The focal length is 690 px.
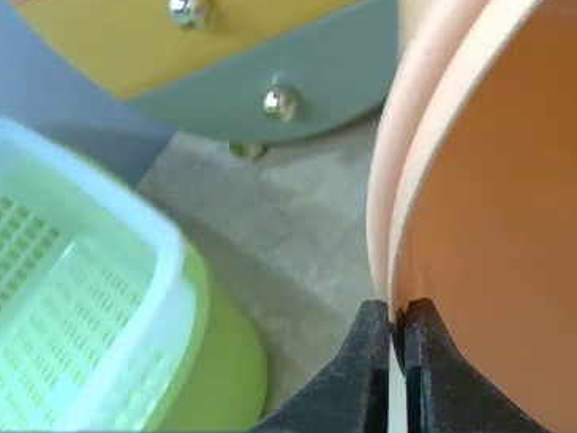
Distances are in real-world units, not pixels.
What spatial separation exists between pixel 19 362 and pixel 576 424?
0.47 meters

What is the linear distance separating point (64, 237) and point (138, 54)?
22.3 cm

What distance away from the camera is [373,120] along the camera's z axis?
446mm

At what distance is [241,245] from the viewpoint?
0.47 metres

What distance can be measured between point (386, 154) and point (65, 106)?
0.55m

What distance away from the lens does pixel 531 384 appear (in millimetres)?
162

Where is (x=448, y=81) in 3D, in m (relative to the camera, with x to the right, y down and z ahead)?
(0.022, -0.019, 0.093)

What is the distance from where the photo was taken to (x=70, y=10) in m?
0.41

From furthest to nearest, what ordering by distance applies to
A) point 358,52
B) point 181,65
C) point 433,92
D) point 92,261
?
point 92,261 → point 181,65 → point 358,52 → point 433,92

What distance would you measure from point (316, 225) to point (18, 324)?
0.28 m

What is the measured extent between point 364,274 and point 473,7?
300mm

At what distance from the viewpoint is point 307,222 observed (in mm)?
437

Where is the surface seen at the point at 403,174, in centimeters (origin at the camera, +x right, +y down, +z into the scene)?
(1.8, -0.6, 10.6)

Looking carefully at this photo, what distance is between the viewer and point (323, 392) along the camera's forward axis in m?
0.09

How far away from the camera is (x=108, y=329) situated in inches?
19.63

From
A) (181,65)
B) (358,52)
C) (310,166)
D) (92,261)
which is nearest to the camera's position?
(358,52)

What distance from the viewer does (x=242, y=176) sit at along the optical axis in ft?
1.68

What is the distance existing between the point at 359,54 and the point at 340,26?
0.87 inches

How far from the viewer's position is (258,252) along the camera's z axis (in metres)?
0.45

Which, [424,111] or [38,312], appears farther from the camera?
[38,312]

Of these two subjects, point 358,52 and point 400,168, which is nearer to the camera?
point 400,168

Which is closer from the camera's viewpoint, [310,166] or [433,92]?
[433,92]

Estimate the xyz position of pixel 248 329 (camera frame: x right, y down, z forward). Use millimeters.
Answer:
(-19, 60, 368)
